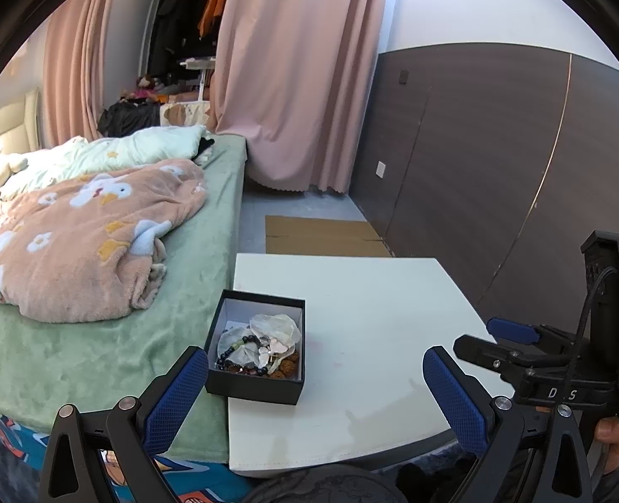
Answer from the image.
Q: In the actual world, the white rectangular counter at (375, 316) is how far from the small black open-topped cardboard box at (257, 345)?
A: 199 millimeters
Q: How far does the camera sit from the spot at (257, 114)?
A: 1486 millimeters
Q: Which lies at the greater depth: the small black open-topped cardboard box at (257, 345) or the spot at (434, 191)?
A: the spot at (434, 191)
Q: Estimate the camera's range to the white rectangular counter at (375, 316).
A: 386 millimeters
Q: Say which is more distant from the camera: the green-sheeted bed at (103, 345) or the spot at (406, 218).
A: the spot at (406, 218)
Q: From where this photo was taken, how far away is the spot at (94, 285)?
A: 271 millimeters
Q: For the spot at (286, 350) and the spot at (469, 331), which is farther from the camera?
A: the spot at (469, 331)
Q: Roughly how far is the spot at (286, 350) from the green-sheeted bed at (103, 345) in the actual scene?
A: 261 millimeters
